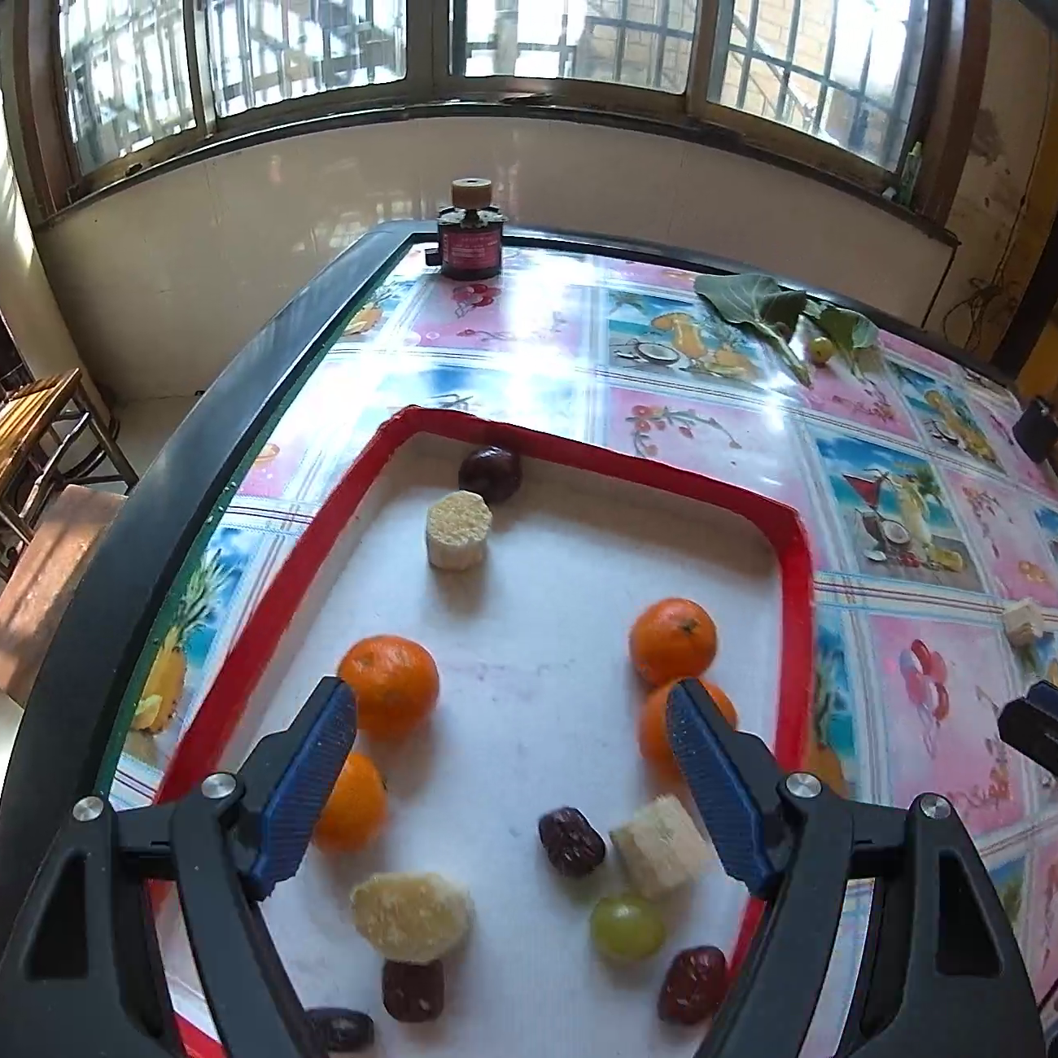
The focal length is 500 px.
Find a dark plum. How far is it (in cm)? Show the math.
Location: (490, 472)
Opposite edges: (466, 456), (519, 487)
Size in the image = sqrt((519 - 466)**2 + (487 - 456)**2) = 61 px
Actual size ~ 2.7 cm
Depth = focal length * actual size / size in the image = 500 * 2.7 / 61 = 22.1 cm
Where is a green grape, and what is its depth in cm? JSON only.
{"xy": [627, 926], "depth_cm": 11.4}
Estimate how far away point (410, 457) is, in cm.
23.5
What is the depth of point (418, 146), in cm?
80.6
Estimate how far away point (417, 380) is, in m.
0.29
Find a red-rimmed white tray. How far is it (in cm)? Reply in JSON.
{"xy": [794, 570], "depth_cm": 19.1}
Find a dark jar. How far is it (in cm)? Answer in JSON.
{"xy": [470, 237], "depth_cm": 34.4}
